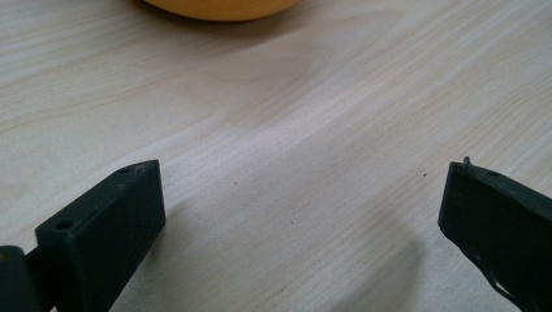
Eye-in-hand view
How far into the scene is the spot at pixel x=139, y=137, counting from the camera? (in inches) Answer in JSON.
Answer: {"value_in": 4.5}
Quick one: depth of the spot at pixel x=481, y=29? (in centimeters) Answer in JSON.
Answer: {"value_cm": 16.5}
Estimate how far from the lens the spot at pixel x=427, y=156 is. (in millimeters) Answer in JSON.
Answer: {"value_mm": 120}
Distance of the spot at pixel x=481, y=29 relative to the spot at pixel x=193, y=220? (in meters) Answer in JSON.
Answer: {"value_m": 0.190}
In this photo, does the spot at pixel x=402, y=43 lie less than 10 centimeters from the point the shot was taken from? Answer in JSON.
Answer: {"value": false}
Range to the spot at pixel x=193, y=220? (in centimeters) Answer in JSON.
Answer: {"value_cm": 10.0}
